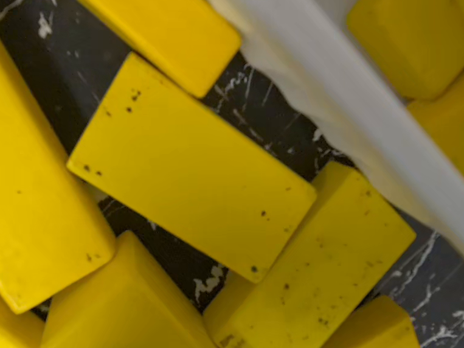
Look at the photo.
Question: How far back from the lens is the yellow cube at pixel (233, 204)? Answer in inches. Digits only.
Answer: 4.2

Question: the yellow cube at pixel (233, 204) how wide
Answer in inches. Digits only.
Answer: 1.2

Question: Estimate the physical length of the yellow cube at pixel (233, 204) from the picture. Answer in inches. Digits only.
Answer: 2.3

